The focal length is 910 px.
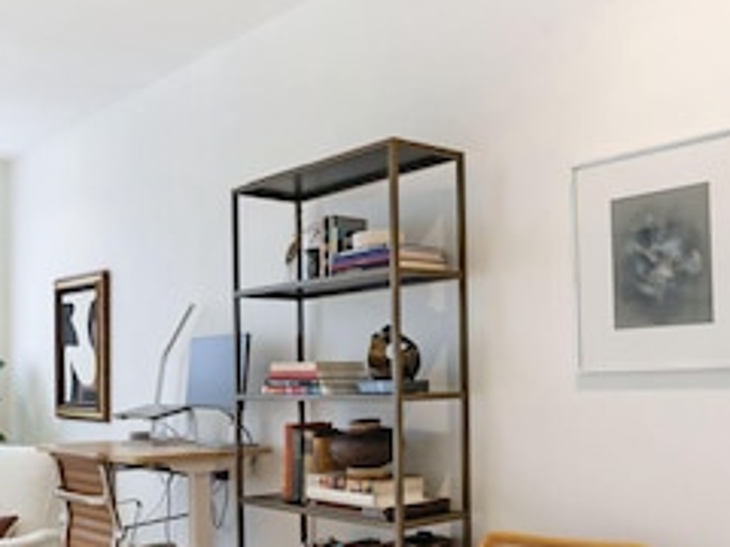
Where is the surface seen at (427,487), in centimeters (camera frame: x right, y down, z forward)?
(20, 69, 287)

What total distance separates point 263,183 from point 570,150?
106 cm

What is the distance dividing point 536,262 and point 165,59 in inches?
86.0

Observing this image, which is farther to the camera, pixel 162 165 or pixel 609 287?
pixel 162 165

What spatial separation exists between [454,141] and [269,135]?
989mm

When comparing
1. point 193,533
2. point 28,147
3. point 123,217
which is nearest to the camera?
point 193,533

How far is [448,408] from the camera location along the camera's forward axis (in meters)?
2.85

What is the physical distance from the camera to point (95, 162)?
480 cm

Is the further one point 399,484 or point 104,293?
point 104,293

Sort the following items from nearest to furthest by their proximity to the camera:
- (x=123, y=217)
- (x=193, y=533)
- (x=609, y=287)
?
(x=609, y=287)
(x=193, y=533)
(x=123, y=217)

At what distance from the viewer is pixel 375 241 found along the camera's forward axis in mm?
2775

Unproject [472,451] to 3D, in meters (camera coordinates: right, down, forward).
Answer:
(0.33, 0.56, 2.79)

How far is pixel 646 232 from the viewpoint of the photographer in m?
2.41

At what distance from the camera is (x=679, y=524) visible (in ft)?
7.47

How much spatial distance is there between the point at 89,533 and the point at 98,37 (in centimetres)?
202

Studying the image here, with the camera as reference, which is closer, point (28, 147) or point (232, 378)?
point (232, 378)

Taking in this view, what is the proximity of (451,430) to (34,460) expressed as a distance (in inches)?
97.5

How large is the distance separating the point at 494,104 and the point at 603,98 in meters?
0.37

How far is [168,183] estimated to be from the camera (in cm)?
422

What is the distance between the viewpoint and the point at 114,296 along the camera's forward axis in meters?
4.55

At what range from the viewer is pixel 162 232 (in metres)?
4.22

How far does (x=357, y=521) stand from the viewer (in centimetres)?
265

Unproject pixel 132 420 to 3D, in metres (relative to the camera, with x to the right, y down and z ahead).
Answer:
(-1.15, 0.73, 4.36)
